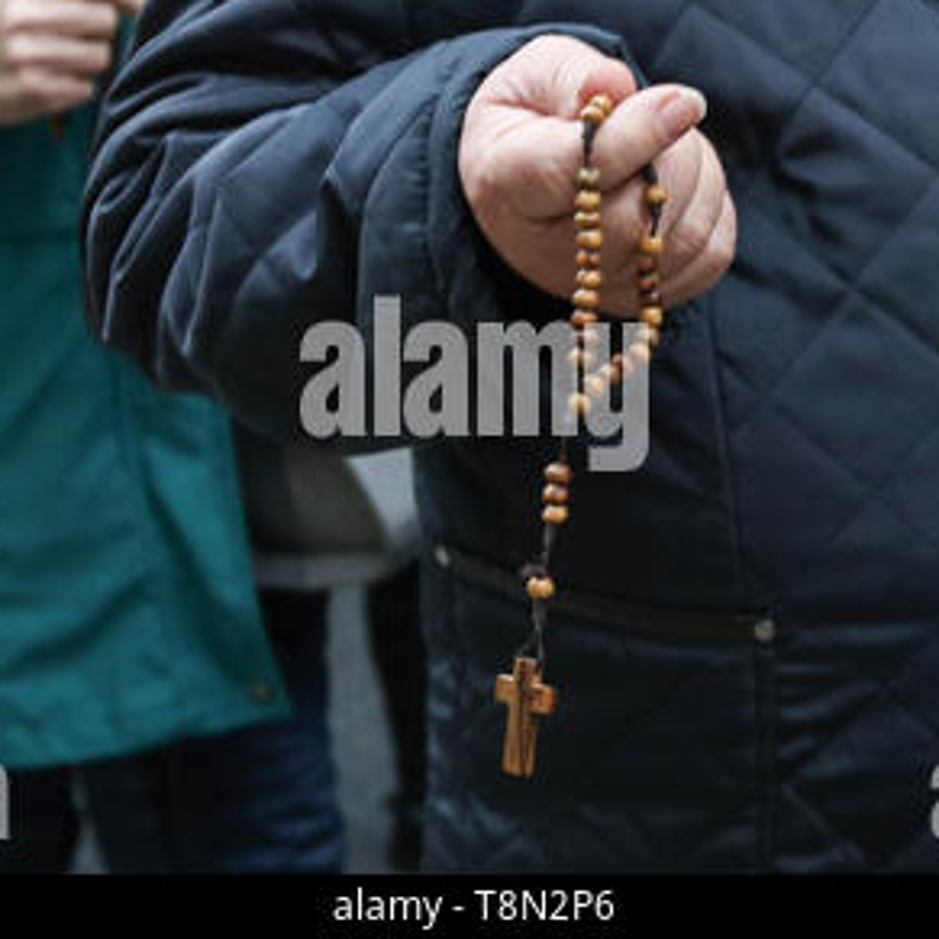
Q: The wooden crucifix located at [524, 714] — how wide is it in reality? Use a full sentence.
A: The real-world width of the wooden crucifix located at [524, 714] is close to 2.2 centimeters.
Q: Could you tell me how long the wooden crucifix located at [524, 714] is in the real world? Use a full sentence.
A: End to end, the wooden crucifix located at [524, 714] spans about 4.3 centimeters.
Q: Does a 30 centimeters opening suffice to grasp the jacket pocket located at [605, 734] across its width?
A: Yep.
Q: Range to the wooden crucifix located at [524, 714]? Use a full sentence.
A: From the lens, the wooden crucifix located at [524, 714] is about 95.6 centimeters away.
